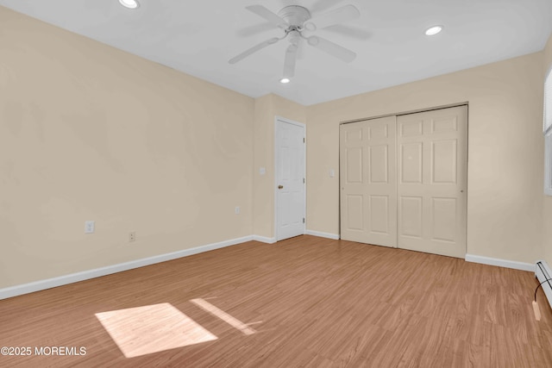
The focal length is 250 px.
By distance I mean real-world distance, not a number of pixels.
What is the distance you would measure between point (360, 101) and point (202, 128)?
8.70 ft

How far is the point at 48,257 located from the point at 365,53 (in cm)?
398

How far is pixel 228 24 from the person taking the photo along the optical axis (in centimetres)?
241

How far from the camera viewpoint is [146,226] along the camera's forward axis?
3123 millimetres

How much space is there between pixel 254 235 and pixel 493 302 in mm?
3232

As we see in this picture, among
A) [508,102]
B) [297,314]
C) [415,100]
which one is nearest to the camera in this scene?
[297,314]

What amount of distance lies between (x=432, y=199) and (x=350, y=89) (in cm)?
210

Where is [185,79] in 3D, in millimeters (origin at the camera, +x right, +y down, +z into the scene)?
(-1272, -1459, 3504)

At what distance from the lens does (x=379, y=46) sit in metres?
2.78

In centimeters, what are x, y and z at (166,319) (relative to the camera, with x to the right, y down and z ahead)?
(-83, 102, 189)

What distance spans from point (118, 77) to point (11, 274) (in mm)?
2208

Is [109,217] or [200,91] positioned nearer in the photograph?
[109,217]

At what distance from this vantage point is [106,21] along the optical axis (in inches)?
94.4

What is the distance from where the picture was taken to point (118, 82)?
2.88 m

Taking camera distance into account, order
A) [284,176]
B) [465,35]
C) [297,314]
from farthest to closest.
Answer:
[284,176] > [465,35] > [297,314]

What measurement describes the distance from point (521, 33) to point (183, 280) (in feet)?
14.1

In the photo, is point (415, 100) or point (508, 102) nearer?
point (508, 102)

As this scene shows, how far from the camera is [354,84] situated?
3844mm

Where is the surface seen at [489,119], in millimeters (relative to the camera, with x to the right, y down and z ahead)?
(2682, -813, 3150)

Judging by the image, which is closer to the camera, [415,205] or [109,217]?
[109,217]

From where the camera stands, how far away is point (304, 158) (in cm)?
495

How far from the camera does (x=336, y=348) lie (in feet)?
5.16

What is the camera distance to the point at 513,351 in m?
1.55
